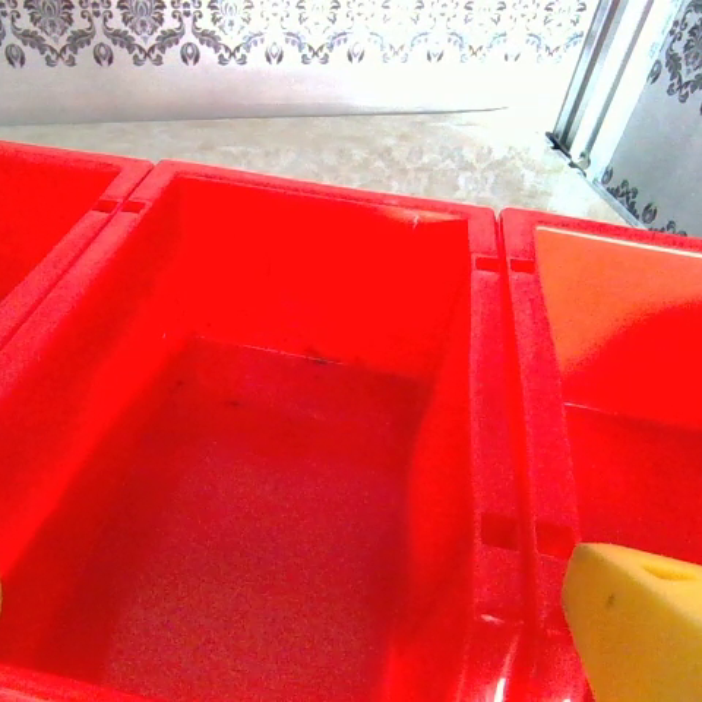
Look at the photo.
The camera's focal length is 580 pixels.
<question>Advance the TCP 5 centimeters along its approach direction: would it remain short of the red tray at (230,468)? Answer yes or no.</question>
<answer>yes</answer>
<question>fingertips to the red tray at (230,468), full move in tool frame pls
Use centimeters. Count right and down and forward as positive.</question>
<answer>[-1.8, 5.4, 10.1]</answer>
